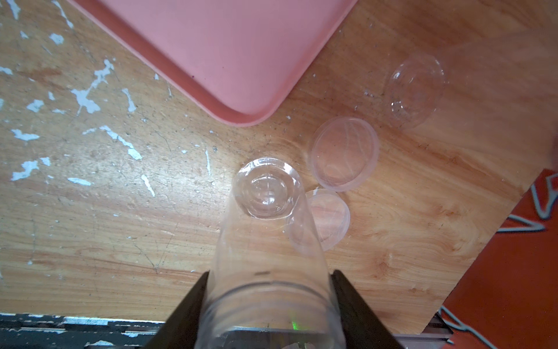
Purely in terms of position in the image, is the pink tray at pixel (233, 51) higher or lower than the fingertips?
Higher
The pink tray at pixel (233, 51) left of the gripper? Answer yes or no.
Yes
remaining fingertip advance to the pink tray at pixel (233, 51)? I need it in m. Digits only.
0.097
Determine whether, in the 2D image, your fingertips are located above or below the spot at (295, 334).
Above
